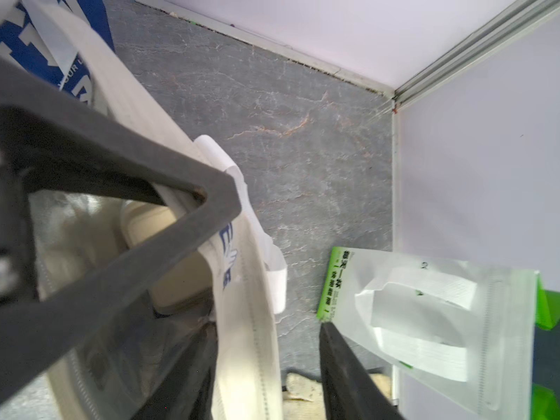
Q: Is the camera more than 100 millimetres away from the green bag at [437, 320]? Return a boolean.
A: True
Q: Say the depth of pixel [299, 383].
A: 394 millimetres
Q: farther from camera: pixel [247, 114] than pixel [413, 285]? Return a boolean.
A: True
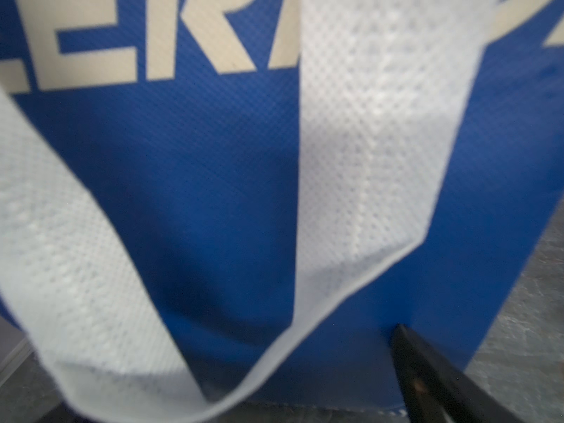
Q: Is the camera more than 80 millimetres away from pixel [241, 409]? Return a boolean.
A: True
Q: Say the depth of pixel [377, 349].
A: 100 millimetres
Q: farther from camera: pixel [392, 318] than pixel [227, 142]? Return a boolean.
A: True
